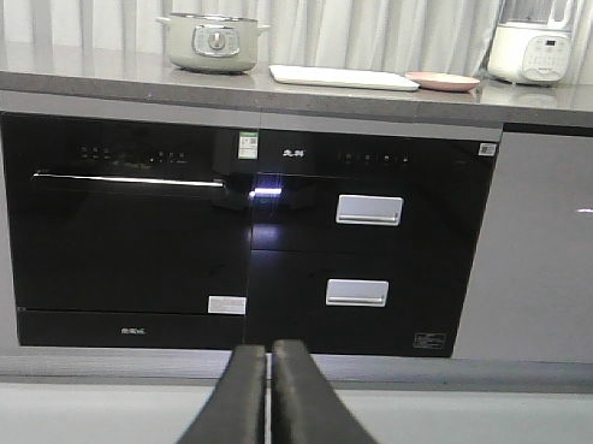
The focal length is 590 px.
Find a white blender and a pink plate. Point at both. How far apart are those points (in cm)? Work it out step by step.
White blender: pixel (533, 35), depth ≈ 175.4 cm
Pink plate: pixel (426, 78), depth ≈ 166.9 cm
Offset in the image plane ≈ 36.8 cm
Depth offset = 175.4 − 166.9 = 8.5 cm
Distance = √(offset in the image plane² + depth offset²) = √(36.8² + 8.5²) = 37.8 cm
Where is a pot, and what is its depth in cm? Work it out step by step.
Pixel: (207, 42)
Edges: (211, 71), (213, 15)
Apparent size = √((213 − 211)² + (71 − 15)²) = 56 px
Real size ≈ 13.5 cm
Distance = focal length × real size ÷ apparent size = 590 × 13.5 ÷ 56 = 142.2 cm
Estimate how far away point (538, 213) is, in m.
1.521
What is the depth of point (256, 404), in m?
0.090
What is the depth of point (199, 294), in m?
1.548
